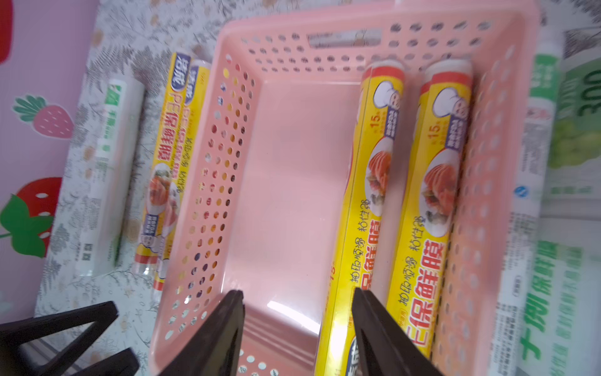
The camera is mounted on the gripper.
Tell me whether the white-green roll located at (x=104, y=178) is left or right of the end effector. The answer is left.
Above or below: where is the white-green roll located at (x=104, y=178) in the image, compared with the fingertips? In the image, the white-green roll located at (x=104, y=178) is above the fingertips.
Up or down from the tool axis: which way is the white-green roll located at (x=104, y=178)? Move down.
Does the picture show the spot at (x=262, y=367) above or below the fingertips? The spot at (x=262, y=367) appears below the fingertips in the picture.
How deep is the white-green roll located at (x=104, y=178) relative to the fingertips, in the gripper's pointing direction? Approx. 9.2 inches.
